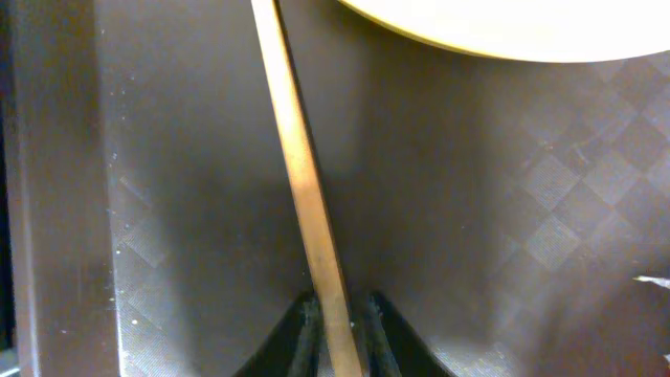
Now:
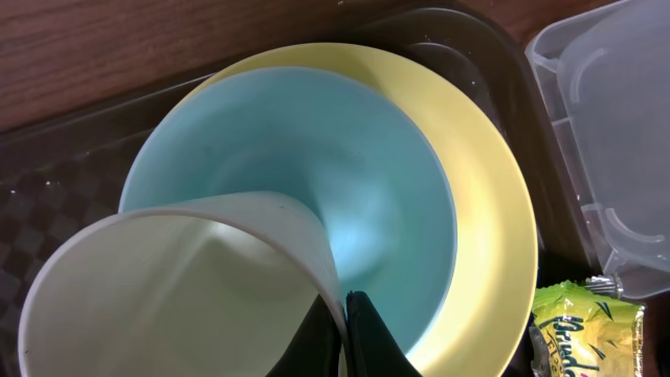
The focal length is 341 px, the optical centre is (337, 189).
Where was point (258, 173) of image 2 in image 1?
out of view
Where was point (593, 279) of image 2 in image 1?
out of view
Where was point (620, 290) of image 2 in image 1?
out of view
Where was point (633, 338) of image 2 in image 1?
out of view
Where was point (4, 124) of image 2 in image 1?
out of view
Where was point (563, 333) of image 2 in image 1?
out of view
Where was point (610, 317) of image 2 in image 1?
out of view
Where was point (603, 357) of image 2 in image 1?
out of view
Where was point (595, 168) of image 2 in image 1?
out of view
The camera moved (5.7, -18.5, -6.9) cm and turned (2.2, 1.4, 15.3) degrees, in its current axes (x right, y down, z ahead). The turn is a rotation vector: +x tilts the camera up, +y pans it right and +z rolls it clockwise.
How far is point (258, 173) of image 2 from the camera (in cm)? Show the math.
Match in image 1: out of view, so can't triangulate
Estimated depth ≈ 16.3 cm
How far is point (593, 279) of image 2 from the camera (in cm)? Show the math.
Match in image 1: out of view, so can't triangulate
Estimated depth ≈ 15.4 cm
